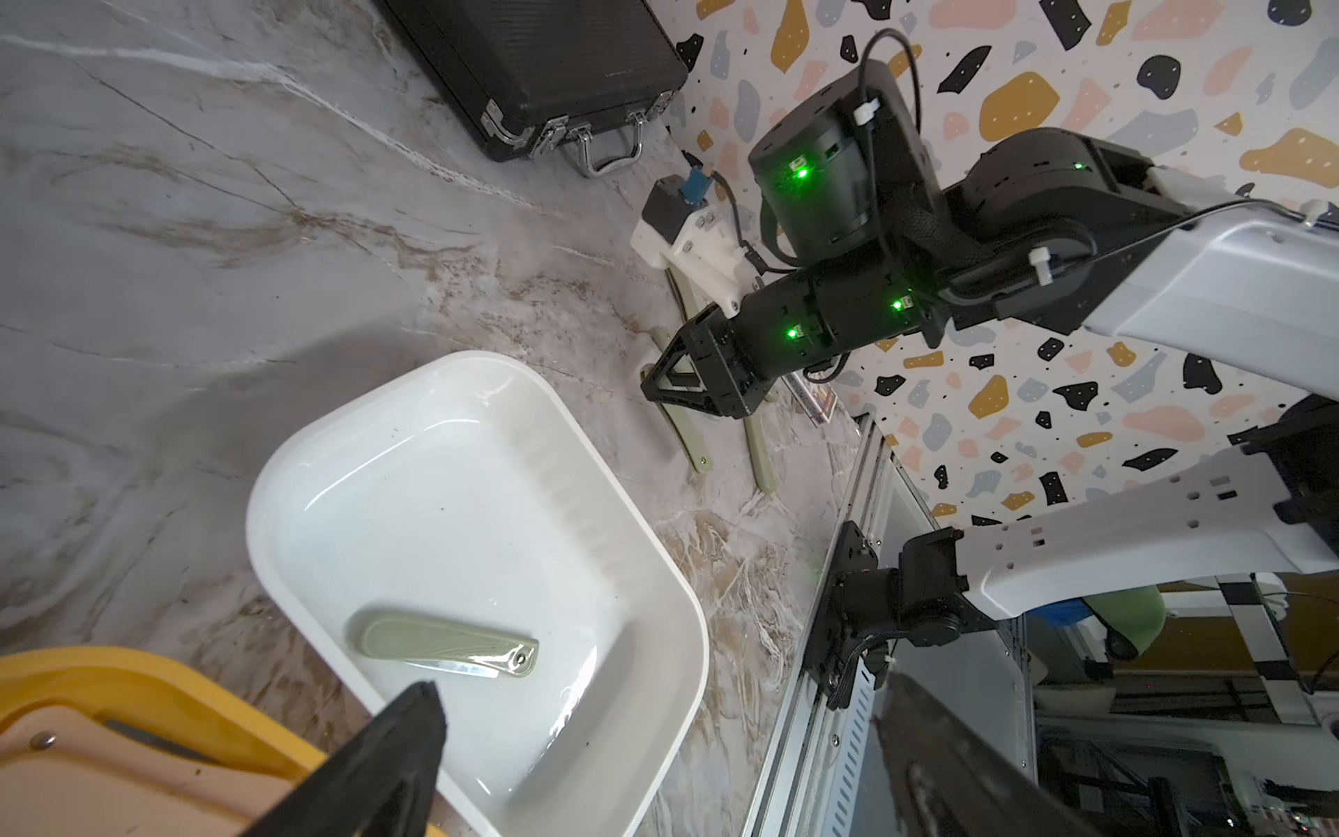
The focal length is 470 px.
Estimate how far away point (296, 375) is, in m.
0.260
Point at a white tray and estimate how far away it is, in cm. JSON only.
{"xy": [443, 501], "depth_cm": 28.7}
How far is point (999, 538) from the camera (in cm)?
41.3
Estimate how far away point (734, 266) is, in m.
0.308
